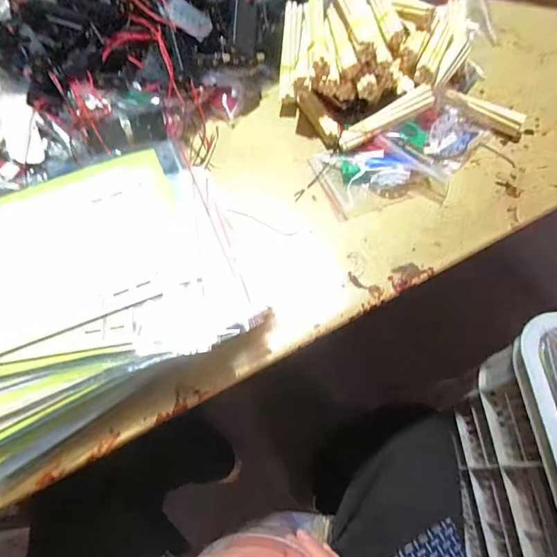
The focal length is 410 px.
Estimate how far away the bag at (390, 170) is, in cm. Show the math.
Opposite edges: (330, 199), (490, 134)
True span: about 17.2 cm
Span in pixels = sqrt((490 - 330)^2 + (199 - 134)^2) = 173 px
Depth = focal length * true span / span in pixels = 410 * 17.2 / 173 = 40.8 cm
